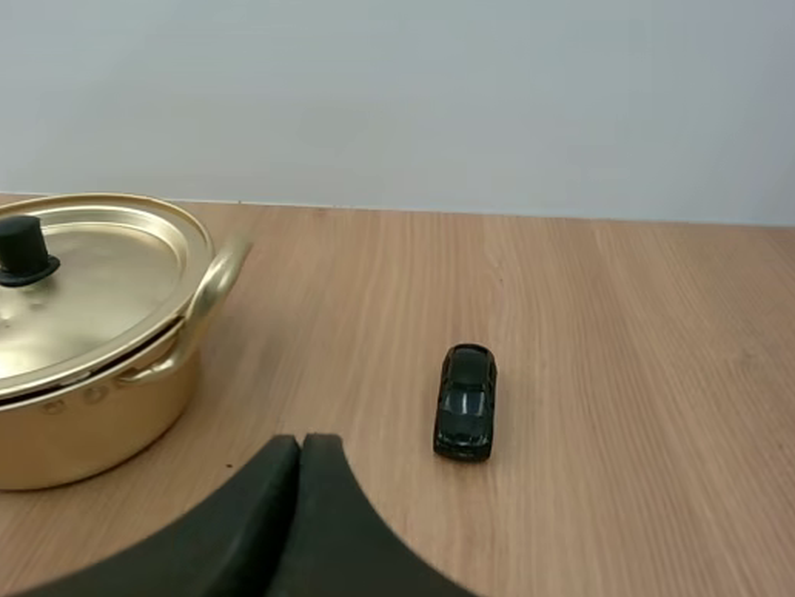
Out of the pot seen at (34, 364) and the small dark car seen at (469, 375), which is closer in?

the pot

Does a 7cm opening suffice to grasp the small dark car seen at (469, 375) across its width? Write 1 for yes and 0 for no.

1

